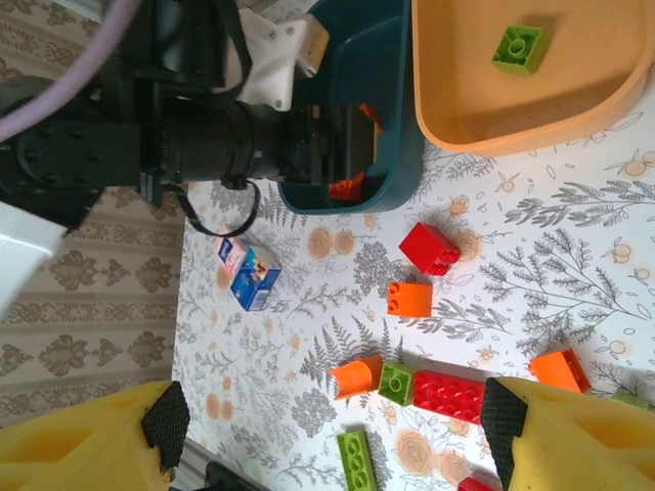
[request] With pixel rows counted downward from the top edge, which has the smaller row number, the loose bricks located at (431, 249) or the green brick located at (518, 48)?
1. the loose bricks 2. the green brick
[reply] 2
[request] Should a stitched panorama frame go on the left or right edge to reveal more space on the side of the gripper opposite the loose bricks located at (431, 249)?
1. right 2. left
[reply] 2
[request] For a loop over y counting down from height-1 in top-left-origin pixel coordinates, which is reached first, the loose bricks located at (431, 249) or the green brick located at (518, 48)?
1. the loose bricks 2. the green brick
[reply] 1
